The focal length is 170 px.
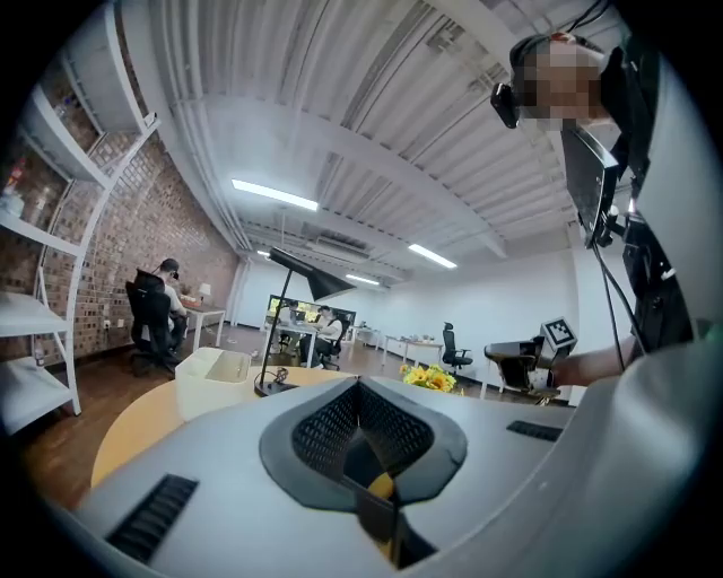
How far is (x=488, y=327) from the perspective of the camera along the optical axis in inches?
114.44

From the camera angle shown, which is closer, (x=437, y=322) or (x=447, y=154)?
(x=447, y=154)

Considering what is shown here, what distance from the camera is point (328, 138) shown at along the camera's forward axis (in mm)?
1400

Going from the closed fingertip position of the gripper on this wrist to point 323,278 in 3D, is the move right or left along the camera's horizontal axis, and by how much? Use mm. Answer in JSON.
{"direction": "left", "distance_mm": 124}

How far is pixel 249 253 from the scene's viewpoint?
14.957ft

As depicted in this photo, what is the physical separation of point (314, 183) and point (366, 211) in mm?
1031

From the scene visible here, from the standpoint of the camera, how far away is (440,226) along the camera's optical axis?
9.570 feet

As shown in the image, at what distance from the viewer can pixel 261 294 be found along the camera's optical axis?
5.00 m

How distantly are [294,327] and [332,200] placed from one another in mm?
2218

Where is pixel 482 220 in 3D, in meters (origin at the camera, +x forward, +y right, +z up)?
(2.440, 2.051, 1.083)

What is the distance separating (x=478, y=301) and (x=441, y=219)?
1.94m

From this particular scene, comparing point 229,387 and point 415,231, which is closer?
point 229,387

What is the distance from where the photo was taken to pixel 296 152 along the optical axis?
1819 millimetres

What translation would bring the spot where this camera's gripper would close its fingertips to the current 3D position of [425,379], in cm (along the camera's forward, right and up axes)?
(33.9, 18.0, -22.7)

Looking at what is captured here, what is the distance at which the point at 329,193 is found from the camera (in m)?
2.62

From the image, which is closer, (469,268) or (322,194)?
(322,194)

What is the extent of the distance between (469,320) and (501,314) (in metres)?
0.70

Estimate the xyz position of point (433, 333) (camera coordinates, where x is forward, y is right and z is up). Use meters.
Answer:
(4.010, 1.796, -1.226)

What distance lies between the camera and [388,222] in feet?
10.43

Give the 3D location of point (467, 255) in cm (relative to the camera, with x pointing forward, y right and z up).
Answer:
(371.4, 254.3, 70.0)

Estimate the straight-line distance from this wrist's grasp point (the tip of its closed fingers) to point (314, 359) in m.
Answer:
2.89

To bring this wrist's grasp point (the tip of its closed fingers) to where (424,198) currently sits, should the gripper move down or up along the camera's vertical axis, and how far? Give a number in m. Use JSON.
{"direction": "up", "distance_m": 1.209}

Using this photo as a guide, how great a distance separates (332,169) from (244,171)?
1.48 meters

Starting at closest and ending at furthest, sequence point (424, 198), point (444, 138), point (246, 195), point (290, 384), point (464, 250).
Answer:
1. point (290, 384)
2. point (444, 138)
3. point (424, 198)
4. point (246, 195)
5. point (464, 250)

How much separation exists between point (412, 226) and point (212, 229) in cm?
415.6

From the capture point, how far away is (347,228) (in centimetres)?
326.0

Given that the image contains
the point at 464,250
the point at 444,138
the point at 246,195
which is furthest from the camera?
the point at 464,250
